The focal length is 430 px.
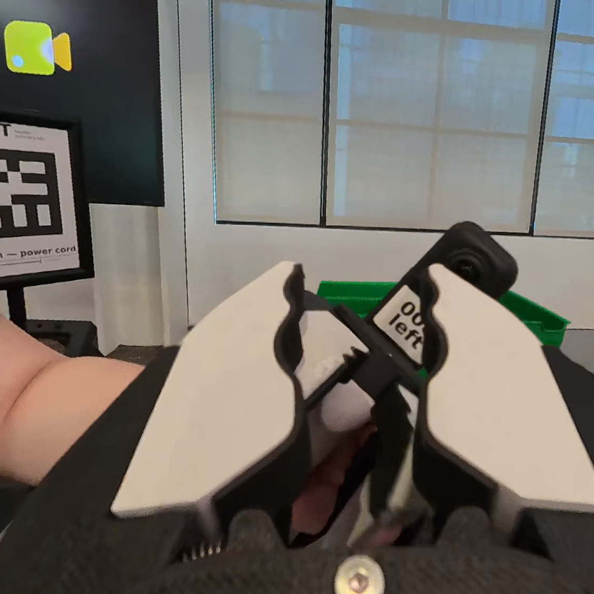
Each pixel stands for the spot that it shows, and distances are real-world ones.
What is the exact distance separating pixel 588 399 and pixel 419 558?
46 millimetres

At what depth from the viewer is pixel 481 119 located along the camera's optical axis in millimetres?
2764

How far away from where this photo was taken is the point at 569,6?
2572 millimetres

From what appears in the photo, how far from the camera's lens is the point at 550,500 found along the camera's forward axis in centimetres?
5.8

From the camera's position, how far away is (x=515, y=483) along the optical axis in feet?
0.200

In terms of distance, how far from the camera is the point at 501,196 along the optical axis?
9.410 ft

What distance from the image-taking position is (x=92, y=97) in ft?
4.473

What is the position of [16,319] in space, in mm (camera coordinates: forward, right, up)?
(893, -501, -38)

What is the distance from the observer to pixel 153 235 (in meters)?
2.755

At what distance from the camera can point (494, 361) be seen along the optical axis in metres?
0.083

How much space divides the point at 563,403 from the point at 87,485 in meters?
0.081

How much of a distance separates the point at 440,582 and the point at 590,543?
2.3 cm

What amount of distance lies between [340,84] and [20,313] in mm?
2490

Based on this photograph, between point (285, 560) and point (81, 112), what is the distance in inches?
61.63

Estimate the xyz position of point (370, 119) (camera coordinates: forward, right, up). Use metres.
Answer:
(2.799, 0.528, 1.206)

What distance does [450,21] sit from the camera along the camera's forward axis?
2637 mm

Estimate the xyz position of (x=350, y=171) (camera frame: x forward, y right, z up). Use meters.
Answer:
(2.875, 0.402, 0.870)
